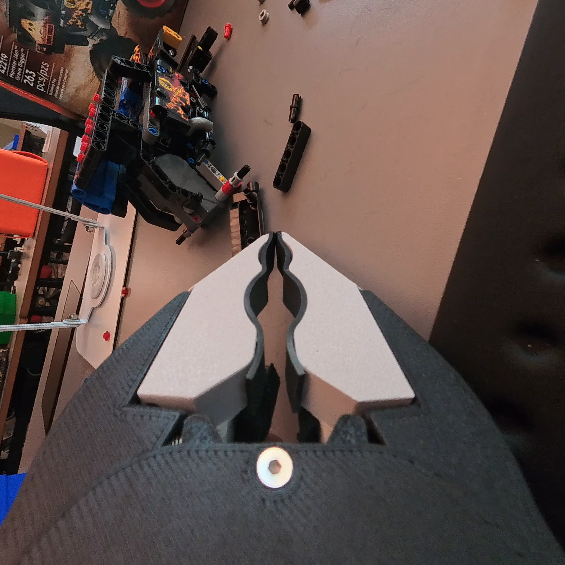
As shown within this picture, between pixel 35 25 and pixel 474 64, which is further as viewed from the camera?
pixel 35 25

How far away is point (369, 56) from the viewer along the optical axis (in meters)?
0.140

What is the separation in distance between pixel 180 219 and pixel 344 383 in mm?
158

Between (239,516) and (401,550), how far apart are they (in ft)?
0.077

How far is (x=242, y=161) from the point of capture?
20.4 cm

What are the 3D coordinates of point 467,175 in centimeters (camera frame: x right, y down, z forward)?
(6.8, -4.0, 10.6)

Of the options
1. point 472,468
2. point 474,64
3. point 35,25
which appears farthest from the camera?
point 35,25

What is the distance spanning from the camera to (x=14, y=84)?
26.1 centimetres

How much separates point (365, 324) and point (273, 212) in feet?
0.366

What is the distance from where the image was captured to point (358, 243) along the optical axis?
0.133 m

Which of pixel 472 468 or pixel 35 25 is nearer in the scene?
pixel 472 468

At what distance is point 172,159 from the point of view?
188 mm

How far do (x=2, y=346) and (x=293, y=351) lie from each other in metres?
2.208

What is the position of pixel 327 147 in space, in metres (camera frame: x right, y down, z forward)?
(0.024, -0.073, 0.152)

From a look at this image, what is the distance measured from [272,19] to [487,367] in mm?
252

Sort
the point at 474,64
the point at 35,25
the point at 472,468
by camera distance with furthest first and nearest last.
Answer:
1. the point at 35,25
2. the point at 474,64
3. the point at 472,468

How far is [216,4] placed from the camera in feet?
0.868

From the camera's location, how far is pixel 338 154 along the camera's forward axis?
147 millimetres

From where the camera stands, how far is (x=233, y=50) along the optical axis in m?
0.232

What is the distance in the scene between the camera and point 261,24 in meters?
0.208

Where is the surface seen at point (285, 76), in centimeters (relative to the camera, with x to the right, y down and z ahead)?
(0.2, -13.6, 18.3)

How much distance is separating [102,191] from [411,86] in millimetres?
181
